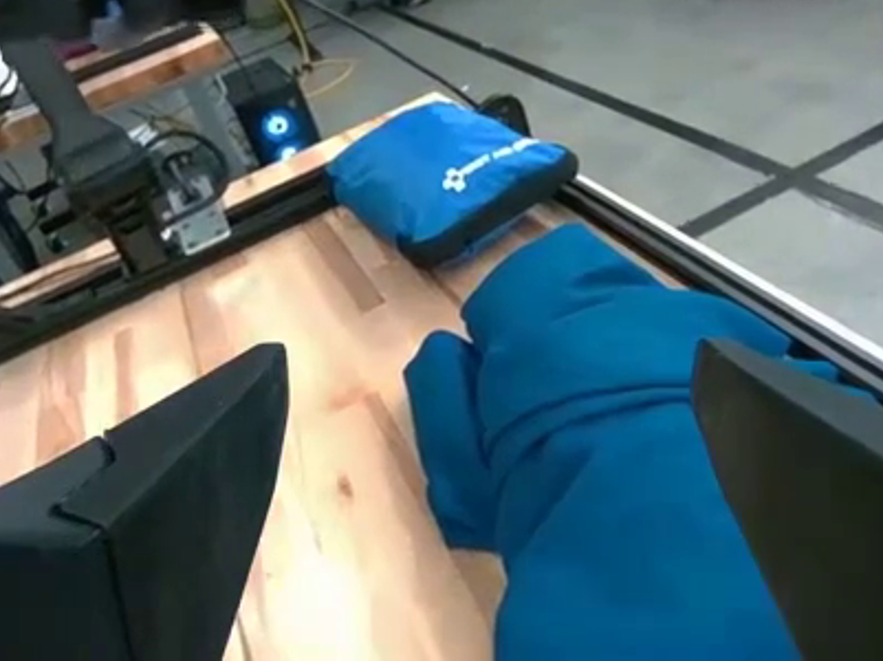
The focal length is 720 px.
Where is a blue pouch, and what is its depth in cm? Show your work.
Position in the image: (439, 177)
Endpoints: (372, 230), (507, 128)
Size in the image = sqrt((507 - 372)**2 + (230 - 128)**2) = 169 px
Real size ~ 15.1 cm
Depth = focal length * real size / size in the image = 720 * 15.1 / 169 = 64.3 cm
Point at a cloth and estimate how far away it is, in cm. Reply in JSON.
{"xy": [571, 481], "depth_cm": 32.8}
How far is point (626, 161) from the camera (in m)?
2.423
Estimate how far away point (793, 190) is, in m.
2.044
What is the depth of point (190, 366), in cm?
61.5
